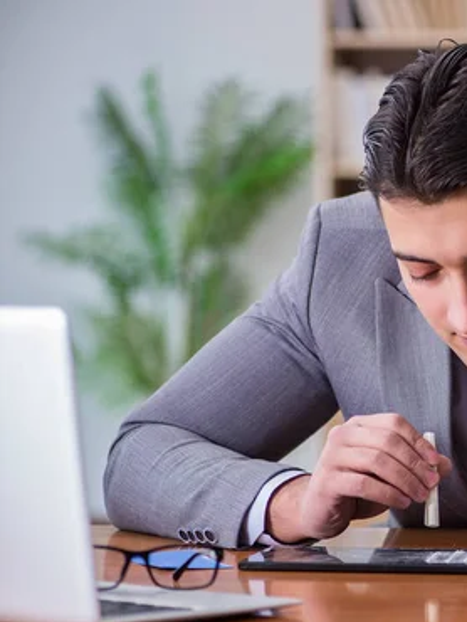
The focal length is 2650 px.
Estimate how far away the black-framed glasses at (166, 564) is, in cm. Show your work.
Edge pixels: (95, 567), (221, 567)
Real span ≈ 8.4 cm
Apparent span = 221 − 95 = 126 px
Distance from the camera = focal length × real span ÷ apparent span = 2650 × 8.4 ÷ 126 = 176.7 cm
